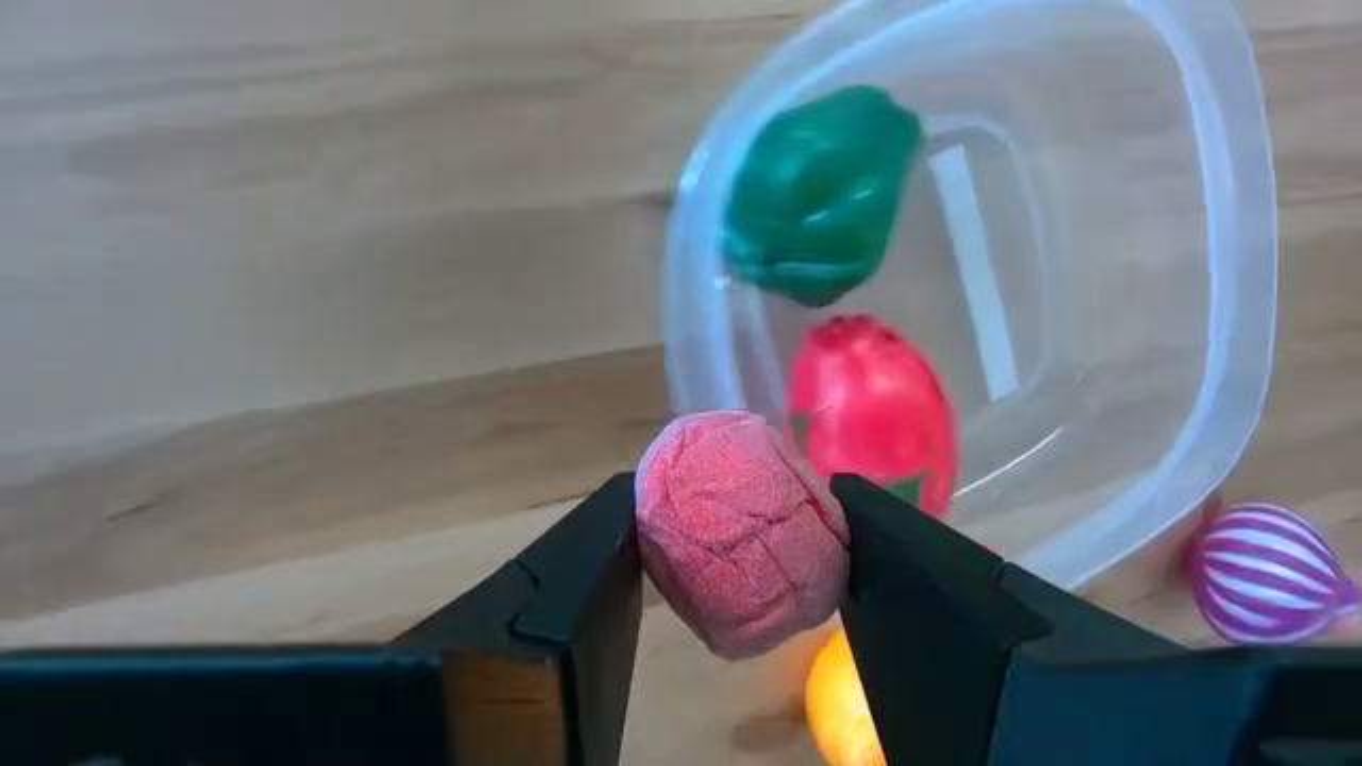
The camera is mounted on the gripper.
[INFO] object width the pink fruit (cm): 3.2
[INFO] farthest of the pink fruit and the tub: tub
